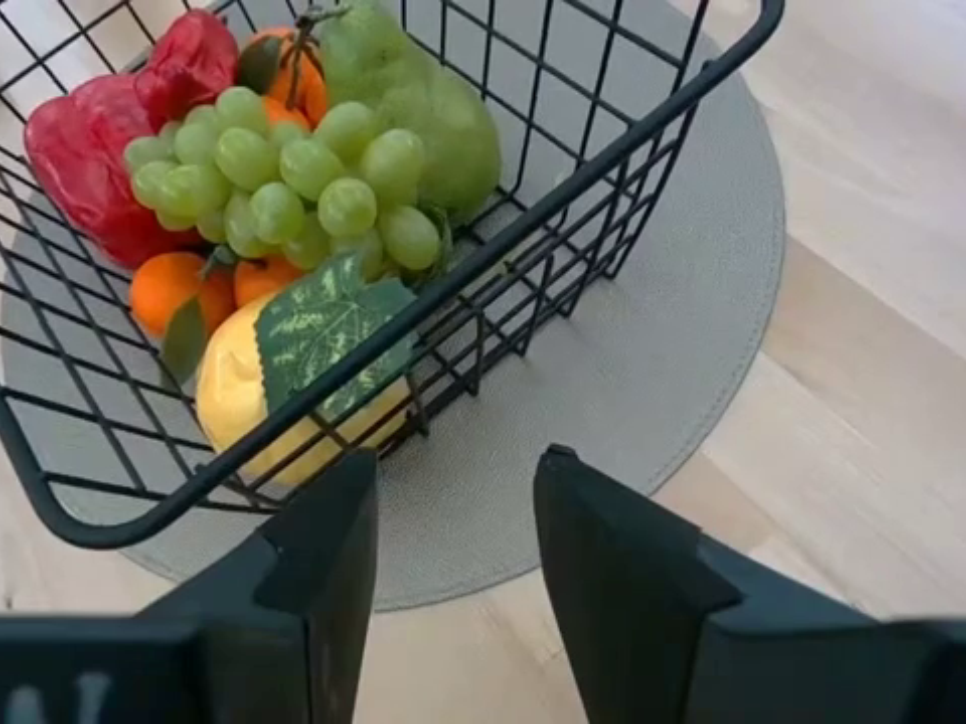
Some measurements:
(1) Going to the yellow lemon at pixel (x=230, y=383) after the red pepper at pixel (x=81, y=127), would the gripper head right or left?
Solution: Right
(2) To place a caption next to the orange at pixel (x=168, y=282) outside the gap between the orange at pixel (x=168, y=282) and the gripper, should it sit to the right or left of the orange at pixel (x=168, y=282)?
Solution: Left
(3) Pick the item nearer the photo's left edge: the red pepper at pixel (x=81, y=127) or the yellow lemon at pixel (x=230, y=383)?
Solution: The red pepper
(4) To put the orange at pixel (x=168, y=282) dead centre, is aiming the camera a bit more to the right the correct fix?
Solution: No
